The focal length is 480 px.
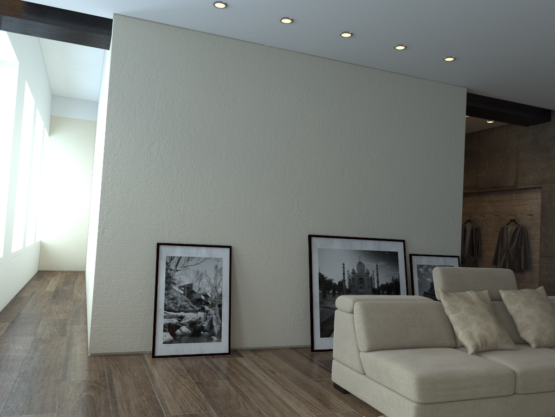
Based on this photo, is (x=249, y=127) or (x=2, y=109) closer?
(x=249, y=127)

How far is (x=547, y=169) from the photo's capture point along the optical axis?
669 cm

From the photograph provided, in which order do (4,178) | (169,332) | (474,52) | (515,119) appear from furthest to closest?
1. (515,119)
2. (4,178)
3. (474,52)
4. (169,332)

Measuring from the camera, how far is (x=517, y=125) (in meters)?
7.20

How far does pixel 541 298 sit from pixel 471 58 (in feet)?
8.07

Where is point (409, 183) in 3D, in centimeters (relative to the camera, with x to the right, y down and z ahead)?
(149, -28, 542)

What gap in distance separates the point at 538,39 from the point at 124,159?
12.7 ft

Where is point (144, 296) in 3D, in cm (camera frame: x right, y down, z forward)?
(-119, 78, 430)

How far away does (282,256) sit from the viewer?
15.8 ft

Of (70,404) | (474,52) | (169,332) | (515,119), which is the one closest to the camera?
(70,404)

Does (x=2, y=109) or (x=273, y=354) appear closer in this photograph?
(x=273, y=354)

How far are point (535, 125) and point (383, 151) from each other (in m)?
3.07

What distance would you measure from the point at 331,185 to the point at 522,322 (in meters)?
2.20

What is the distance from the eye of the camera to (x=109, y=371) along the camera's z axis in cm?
370

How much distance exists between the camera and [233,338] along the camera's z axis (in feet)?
15.1

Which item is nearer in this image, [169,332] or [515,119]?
[169,332]

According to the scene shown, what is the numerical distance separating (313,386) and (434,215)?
9.05ft

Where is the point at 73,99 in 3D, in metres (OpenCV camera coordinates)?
(-4.69, -2.51, 11.04)

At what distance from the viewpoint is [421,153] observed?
5488mm

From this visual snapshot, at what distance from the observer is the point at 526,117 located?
653cm

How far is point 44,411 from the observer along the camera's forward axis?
286 centimetres

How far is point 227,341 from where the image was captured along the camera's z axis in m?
4.41

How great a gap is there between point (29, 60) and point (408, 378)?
21.3ft
